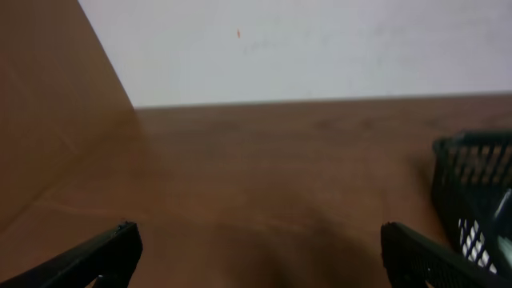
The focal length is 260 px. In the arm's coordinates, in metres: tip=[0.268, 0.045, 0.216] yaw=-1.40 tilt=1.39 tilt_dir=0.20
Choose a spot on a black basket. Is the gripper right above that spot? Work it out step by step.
Black basket: at (474, 171)
Where the gripper would land: below the image
Gap right in the image ≈ 0.257 m
Gap up in the image ≈ 0.192 m
Image right, in the arm's axes = (cos(yaw), sin(yaw)) = (cos(-1.40), sin(-1.40)) = (0.170, -0.985)
Image up, in the arm's axes = (-sin(yaw), cos(yaw)) = (0.985, 0.170)
Move = gap right · image right + gap up · image up = 0.257 · (0.170, -0.985) + 0.192 · (0.985, 0.170) = (0.233, -0.221) m
New position = tip + move = (0.268, 0.045) + (0.233, -0.221) = (0.501, -0.176) m
Length of the move = √(0.233² + (-0.221)²) = 0.321 m
Lined up (within 0.02 m)? 0.321 ≥ 0.02, so no
